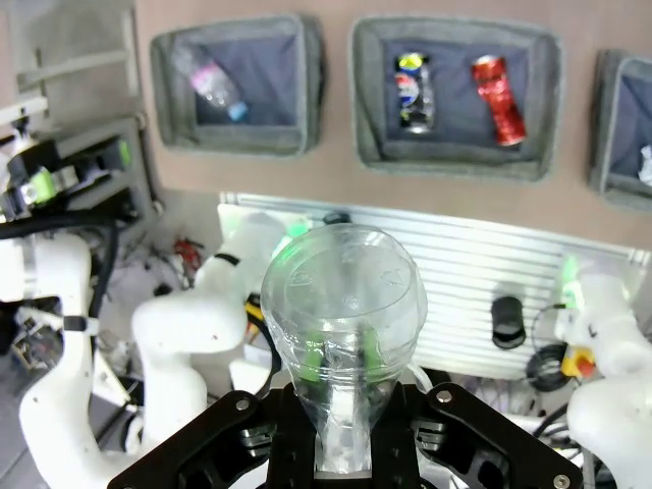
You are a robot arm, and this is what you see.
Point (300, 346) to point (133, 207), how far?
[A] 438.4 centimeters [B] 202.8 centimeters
B
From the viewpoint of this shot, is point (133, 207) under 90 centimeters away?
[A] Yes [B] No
B
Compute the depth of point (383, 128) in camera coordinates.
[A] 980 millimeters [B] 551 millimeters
B
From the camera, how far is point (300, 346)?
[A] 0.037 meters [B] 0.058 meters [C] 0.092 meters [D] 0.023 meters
C
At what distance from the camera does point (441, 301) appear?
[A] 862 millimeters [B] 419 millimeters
A
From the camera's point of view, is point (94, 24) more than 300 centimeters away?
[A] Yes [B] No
B
